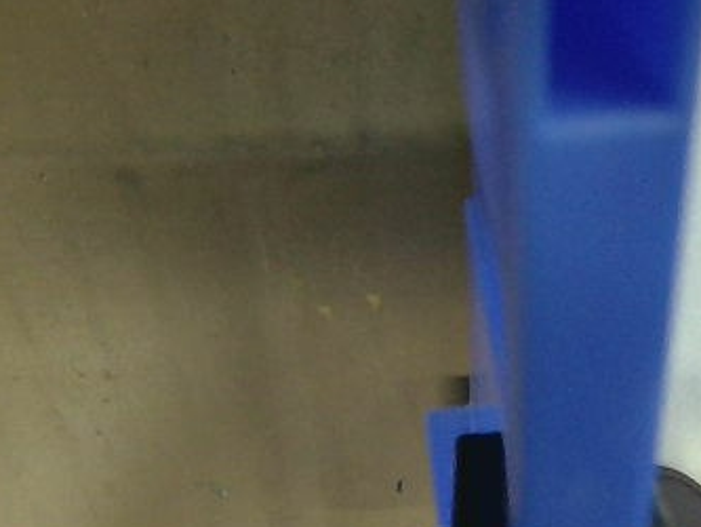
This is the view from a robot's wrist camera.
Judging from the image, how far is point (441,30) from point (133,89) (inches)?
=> 3.0 in
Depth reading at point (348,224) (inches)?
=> 10.2 in
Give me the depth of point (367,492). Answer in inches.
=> 12.9 in
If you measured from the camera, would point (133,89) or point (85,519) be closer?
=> point (133,89)
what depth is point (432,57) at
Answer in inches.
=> 8.9 in
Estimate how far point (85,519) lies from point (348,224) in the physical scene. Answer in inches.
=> 6.0 in
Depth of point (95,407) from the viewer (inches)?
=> 12.1 in
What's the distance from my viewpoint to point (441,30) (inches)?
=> 8.8 in
